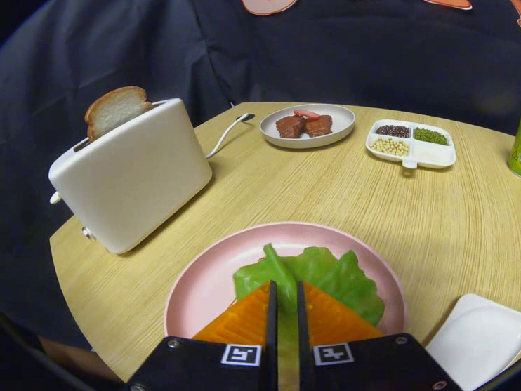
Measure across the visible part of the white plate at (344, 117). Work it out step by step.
Actual size ≈ 19.8 cm
Edge pixels: (261, 131), (354, 120)
Apparent size = sqrt((354 - 261)^2 + (131 - 120)^2) = 94 px
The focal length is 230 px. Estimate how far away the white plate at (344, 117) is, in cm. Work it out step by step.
Depth = focal length * actual size / apparent size = 230 * 19.8 / 94 = 48.4 cm
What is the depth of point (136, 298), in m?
0.200
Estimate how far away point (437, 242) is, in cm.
20.4
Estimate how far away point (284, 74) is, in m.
0.718
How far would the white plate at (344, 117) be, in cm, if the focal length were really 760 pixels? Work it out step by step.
Depth = focal length * actual size / apparent size = 760 * 19.8 / 94 = 160.1 cm
